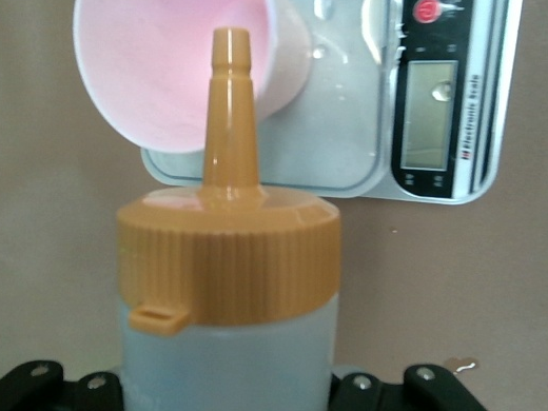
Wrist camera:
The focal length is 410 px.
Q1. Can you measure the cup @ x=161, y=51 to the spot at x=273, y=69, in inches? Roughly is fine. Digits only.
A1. 2

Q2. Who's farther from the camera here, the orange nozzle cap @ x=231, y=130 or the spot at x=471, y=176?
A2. spot at x=471, y=176

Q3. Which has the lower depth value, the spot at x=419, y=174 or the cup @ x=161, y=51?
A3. cup @ x=161, y=51

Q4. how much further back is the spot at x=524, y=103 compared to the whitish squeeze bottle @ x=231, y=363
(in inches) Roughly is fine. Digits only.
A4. 5

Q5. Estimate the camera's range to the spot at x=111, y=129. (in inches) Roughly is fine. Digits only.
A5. 12

